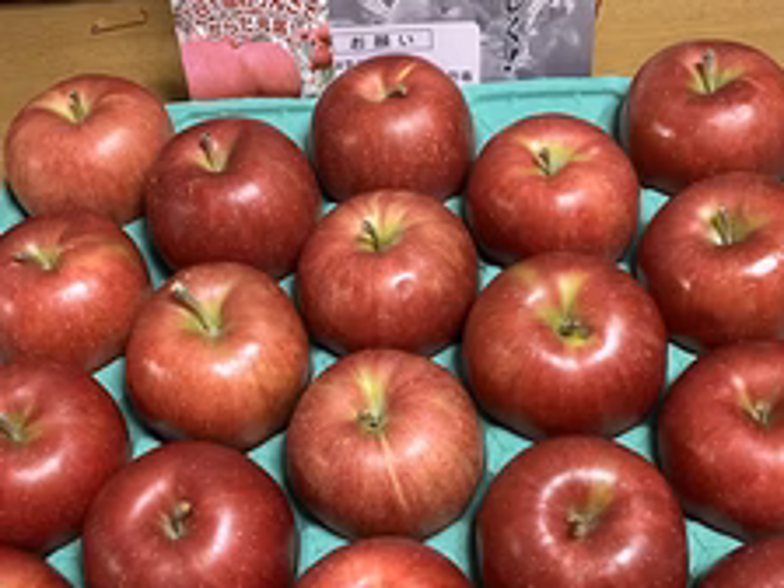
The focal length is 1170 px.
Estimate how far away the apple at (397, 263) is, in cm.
57.0
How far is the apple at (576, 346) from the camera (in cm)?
54.4
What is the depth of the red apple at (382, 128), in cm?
62.2
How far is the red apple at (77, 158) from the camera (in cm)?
64.2
